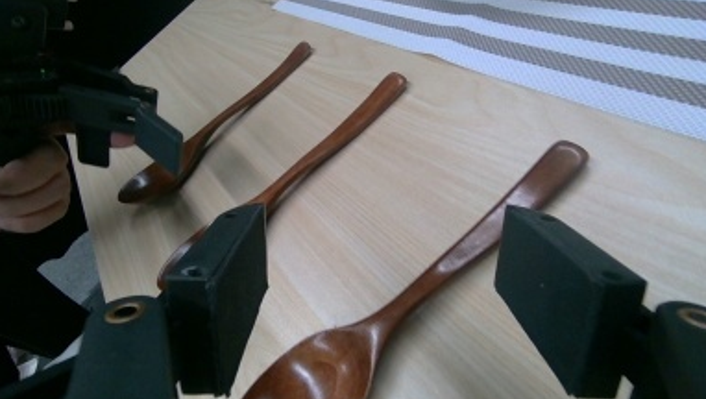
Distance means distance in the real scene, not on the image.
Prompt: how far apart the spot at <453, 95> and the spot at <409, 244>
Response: Approx. 92mm

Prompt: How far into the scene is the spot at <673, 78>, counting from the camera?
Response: Approx. 170mm

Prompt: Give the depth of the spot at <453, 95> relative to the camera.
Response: Approx. 223mm

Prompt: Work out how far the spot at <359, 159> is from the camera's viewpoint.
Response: Approx. 228mm

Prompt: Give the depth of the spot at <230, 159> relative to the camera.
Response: Approx. 286mm

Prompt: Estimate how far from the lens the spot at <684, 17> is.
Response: Approx. 184mm

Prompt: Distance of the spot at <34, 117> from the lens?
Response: Approx. 212mm

